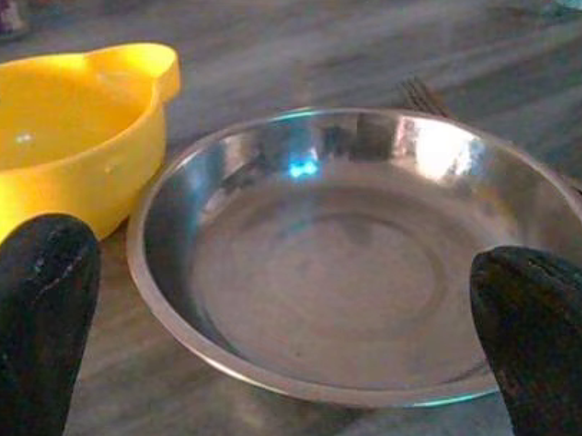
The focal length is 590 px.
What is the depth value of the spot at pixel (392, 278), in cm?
Roughly 22.3 cm

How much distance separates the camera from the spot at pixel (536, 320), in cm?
Roughly 8.4 cm

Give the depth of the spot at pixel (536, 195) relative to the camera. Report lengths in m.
Roughly 0.226 m

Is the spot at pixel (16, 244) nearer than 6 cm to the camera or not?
No

